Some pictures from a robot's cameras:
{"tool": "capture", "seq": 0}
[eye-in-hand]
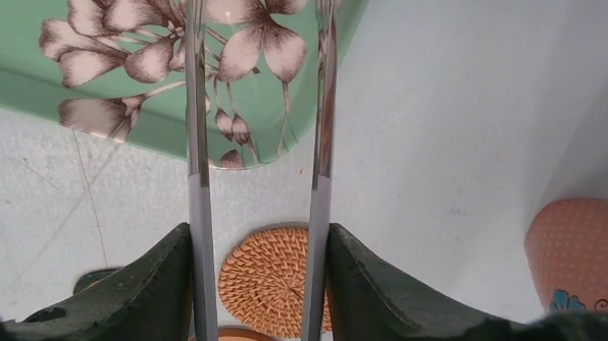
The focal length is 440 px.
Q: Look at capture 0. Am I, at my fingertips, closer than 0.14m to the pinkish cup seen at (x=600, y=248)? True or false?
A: False.
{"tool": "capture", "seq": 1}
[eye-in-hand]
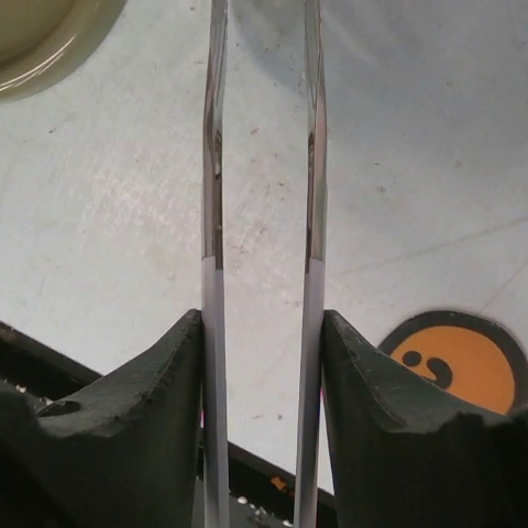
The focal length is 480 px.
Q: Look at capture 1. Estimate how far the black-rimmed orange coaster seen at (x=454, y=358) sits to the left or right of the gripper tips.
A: 0.10m to the right.
